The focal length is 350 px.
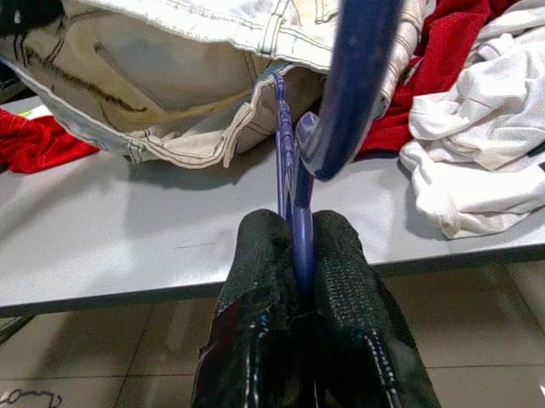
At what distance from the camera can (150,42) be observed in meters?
0.323

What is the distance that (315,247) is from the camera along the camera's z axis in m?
0.075

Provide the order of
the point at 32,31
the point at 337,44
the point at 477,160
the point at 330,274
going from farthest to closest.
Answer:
the point at 32,31 → the point at 477,160 → the point at 330,274 → the point at 337,44

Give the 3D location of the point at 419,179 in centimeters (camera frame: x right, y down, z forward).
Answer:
(9.9, -1.5, 23.0)

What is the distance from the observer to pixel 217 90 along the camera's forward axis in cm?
37.0

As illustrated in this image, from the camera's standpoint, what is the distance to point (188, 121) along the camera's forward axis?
15.56 inches

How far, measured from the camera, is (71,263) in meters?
0.299

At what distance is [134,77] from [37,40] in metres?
0.087

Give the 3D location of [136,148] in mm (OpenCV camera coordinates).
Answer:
(-129, -51, 324)

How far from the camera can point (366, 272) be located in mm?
66

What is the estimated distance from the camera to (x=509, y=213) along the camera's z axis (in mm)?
201

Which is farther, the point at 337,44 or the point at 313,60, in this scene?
the point at 313,60

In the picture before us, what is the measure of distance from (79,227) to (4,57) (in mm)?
159

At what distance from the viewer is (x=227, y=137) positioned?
0.294 meters

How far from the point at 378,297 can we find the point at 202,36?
0.259 m

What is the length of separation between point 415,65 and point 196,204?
244 mm

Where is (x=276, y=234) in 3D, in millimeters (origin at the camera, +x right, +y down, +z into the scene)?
(1, 7, 77)

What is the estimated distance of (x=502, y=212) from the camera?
0.202 m

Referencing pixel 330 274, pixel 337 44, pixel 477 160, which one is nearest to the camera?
pixel 337 44

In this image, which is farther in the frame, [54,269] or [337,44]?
[54,269]

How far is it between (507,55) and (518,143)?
0.227 feet

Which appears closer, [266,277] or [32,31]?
[266,277]

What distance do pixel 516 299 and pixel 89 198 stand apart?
970 millimetres
